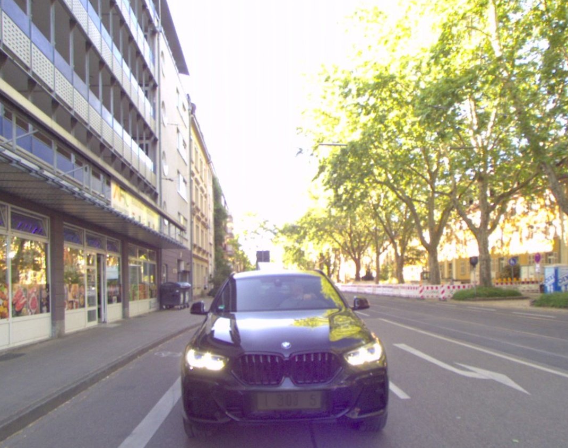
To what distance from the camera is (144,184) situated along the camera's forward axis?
23.4 metres

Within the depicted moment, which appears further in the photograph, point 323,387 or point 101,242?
point 101,242

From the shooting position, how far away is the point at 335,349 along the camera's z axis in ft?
13.8

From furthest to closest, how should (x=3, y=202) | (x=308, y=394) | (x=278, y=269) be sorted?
1. (x=278, y=269)
2. (x=3, y=202)
3. (x=308, y=394)

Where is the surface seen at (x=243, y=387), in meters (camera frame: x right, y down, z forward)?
(-0.34, 1.40, 3.97)

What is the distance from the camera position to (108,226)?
14053 mm

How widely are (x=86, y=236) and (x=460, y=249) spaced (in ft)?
197

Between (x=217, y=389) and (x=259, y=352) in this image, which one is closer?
(x=217, y=389)

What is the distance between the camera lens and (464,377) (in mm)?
7664

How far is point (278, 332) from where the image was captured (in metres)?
4.91

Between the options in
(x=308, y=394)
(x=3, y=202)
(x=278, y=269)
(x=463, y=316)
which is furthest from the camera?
(x=278, y=269)

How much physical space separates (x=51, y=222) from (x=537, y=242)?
47.6 m

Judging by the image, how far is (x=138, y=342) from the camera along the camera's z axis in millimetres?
12152

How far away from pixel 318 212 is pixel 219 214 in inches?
794

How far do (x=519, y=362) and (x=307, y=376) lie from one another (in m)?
6.51

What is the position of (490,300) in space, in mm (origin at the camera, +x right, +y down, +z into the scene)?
(14051, 5272, 32519)

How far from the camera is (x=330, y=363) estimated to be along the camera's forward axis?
4.03 metres

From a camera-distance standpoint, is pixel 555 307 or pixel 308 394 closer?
pixel 308 394

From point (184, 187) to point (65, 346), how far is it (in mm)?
23555

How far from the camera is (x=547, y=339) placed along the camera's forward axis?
11.9m

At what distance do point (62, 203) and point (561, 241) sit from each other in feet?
149

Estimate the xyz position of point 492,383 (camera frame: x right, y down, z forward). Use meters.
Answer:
(3.19, 2.45, 7.19)

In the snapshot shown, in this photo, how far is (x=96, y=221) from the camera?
13.0 metres
